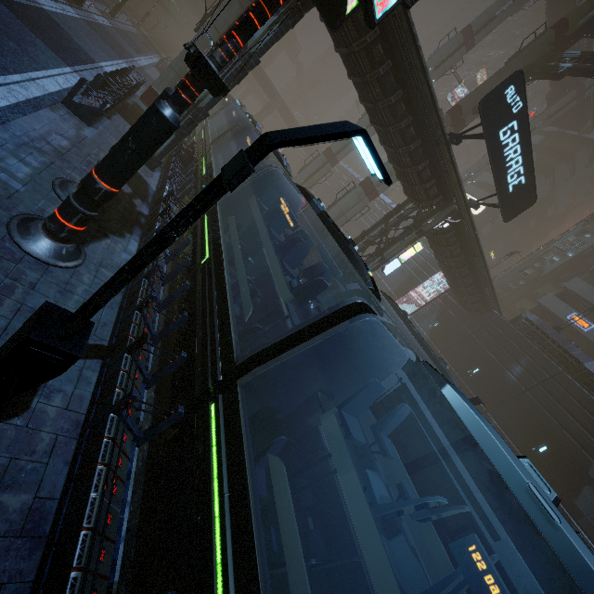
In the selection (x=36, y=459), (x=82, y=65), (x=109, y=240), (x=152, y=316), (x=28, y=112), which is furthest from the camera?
(x=82, y=65)

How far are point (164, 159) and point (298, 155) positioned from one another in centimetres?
6307

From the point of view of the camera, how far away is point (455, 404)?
4066 mm

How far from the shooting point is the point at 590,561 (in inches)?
109

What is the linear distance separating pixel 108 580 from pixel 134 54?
37.9 metres

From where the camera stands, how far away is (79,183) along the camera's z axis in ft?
26.2

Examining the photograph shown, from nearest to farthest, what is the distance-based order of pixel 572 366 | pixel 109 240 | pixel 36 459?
pixel 36 459, pixel 109 240, pixel 572 366

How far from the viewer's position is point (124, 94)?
1373 cm

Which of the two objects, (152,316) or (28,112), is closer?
(152,316)

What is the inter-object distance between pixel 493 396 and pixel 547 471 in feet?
17.9

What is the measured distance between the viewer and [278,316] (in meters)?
8.95

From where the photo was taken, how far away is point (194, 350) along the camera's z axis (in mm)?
6840

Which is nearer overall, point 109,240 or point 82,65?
point 109,240

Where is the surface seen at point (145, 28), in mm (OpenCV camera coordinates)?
(-25371, -44923, 49656)

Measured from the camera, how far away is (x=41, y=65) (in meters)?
11.3

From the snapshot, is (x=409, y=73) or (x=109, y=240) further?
(x=409, y=73)

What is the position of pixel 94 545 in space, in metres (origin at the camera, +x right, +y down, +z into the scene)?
(-2.40, 2.93, 3.51)

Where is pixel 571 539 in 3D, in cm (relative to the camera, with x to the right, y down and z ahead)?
(267, 237, 289)

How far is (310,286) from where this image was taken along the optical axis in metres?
6.55

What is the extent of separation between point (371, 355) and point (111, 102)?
15251 mm

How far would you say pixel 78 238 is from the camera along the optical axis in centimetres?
730

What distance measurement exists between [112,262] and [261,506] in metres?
6.74

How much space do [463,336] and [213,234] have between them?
25.5 meters
